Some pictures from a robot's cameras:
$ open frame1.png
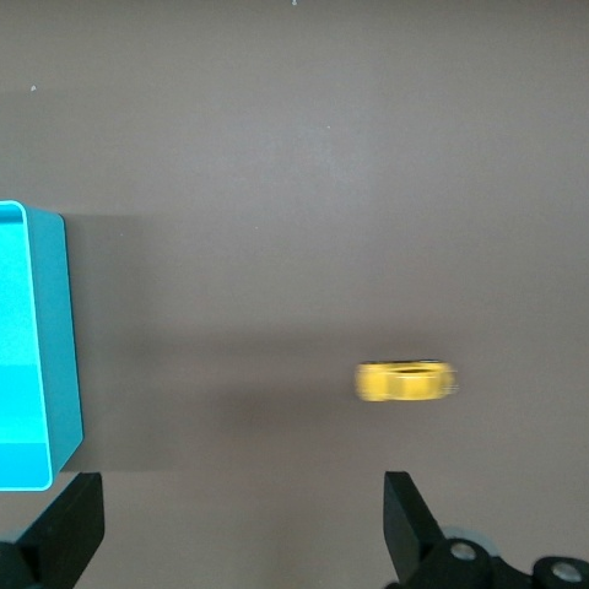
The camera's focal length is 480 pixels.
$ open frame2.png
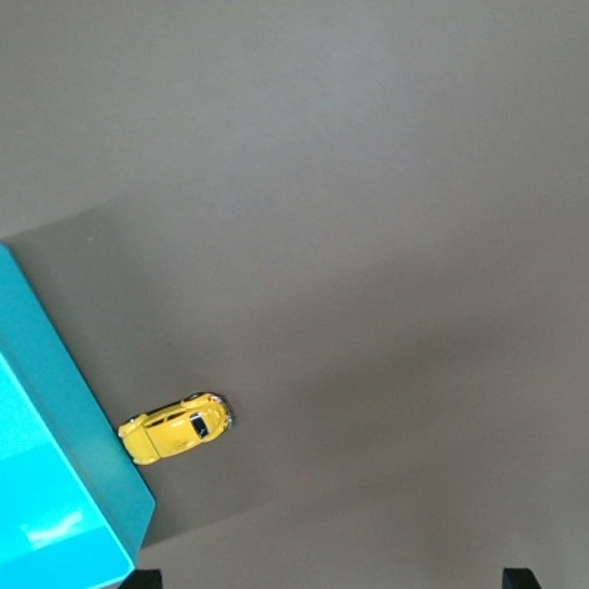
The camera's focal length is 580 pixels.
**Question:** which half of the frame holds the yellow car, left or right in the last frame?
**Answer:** left

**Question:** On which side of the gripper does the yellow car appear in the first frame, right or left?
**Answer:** right

